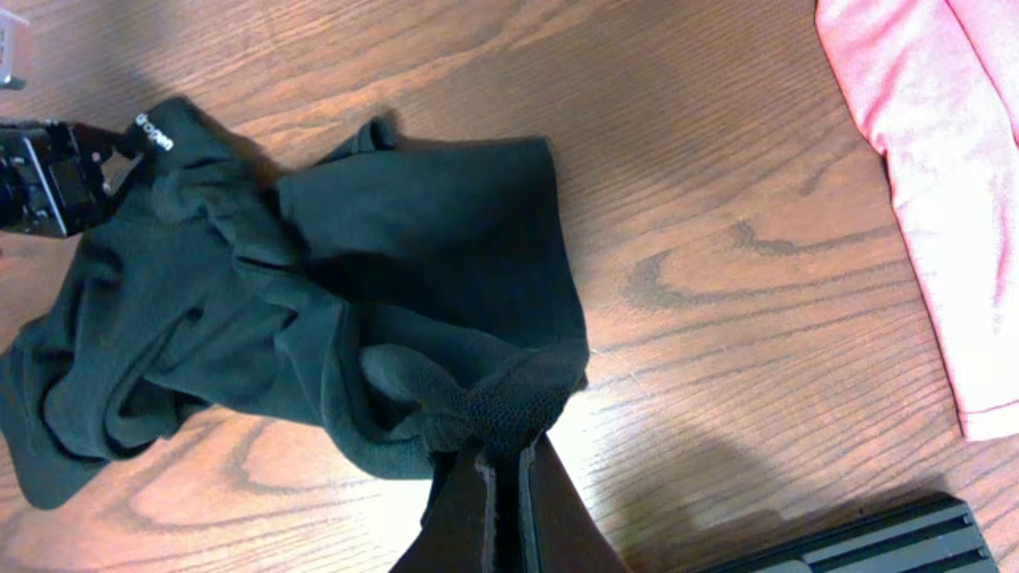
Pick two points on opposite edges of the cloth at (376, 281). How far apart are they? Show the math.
Actual size ≈ 37.3 cm
Edge pixels: (53, 308), (567, 266)
Apparent size = √((567 − 53)² + (308 − 266)²) = 516 px
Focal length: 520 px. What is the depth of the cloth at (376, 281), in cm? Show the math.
Distance from the camera = focal length × actual size ÷ apparent size = 520 × 37.3 ÷ 516 = 37.6 cm
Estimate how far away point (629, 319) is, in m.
0.357
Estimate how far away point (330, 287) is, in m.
0.368
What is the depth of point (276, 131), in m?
0.398
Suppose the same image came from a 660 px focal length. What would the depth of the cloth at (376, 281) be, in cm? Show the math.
Distance from the camera = focal length × actual size ÷ apparent size = 660 × 37.3 ÷ 516 = 47.7 cm
